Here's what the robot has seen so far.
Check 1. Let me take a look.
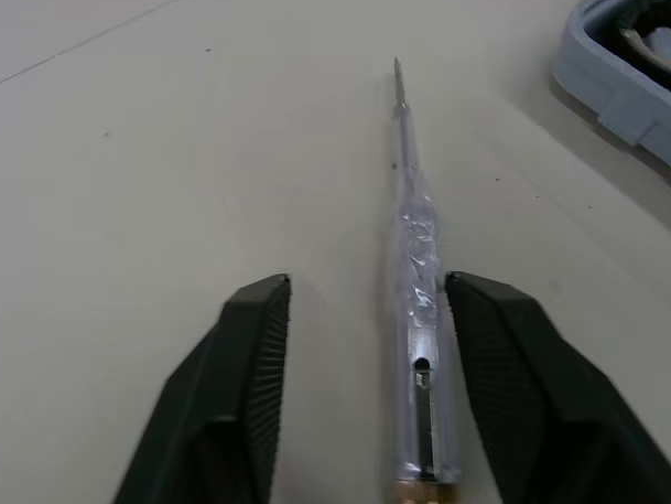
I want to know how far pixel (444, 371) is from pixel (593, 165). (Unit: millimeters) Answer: roughly 85 mm
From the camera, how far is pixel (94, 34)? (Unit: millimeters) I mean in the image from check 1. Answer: roughly 180 mm
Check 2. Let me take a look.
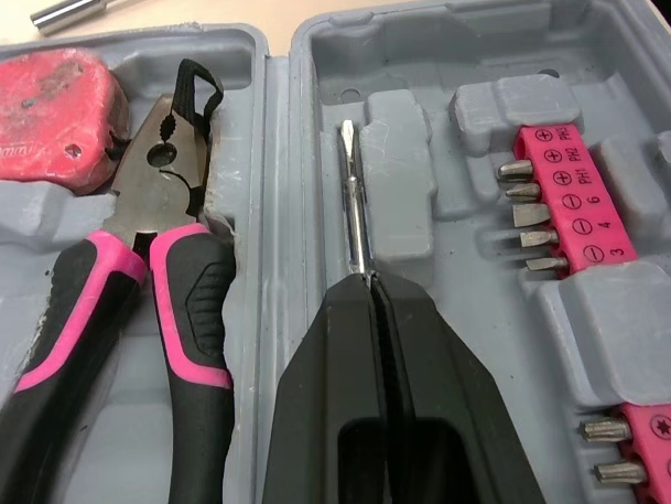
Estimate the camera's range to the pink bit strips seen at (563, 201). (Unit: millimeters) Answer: roughly 114 mm
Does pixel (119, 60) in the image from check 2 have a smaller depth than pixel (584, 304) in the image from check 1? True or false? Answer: false
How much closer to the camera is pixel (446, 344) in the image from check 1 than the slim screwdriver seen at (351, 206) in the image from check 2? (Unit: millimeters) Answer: 21 mm
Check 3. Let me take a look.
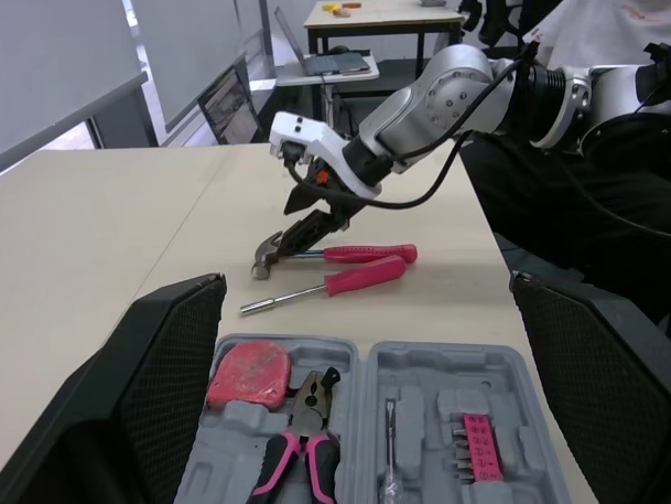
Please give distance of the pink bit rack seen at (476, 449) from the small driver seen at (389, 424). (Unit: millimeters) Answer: roughly 58 mm
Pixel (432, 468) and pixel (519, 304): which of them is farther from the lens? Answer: pixel (432, 468)
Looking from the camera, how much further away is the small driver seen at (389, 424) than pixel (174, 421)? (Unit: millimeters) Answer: roughly 227 mm
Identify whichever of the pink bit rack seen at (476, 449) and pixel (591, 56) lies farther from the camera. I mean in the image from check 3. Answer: pixel (591, 56)
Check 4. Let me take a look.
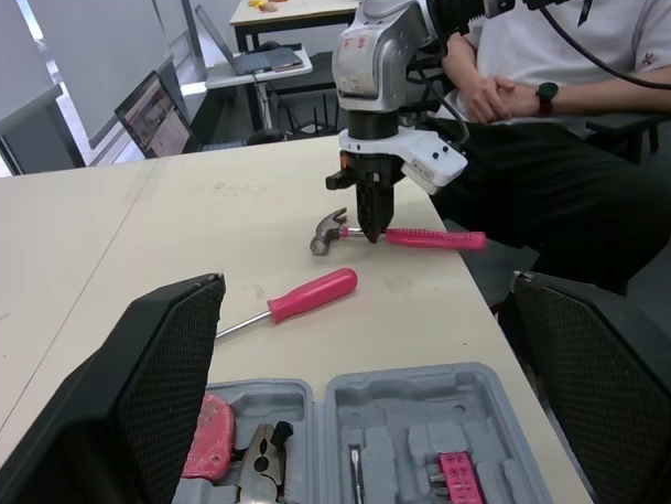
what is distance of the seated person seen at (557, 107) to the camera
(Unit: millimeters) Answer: roughly 894 mm
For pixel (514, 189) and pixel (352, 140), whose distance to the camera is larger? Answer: pixel (514, 189)
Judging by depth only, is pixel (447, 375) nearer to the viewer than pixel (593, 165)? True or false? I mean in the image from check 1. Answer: true
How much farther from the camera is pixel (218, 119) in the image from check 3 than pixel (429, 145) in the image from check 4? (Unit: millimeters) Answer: 696 mm
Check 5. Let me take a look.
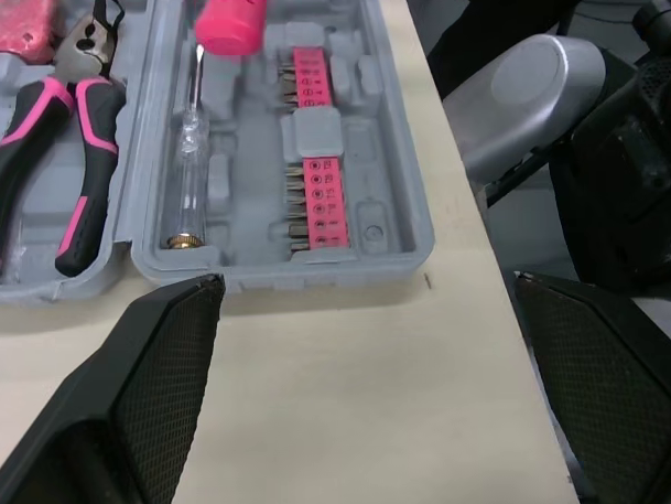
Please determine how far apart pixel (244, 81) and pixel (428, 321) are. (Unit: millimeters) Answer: roughly 154 mm
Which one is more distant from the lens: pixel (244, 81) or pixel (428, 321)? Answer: pixel (244, 81)
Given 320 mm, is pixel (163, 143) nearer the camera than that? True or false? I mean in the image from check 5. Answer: true
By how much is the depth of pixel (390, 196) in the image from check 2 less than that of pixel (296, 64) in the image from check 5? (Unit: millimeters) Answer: 108 mm
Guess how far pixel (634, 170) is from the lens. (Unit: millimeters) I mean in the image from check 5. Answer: roughly 252 mm
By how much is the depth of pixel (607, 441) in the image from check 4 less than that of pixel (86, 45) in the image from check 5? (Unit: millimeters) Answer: 158 mm
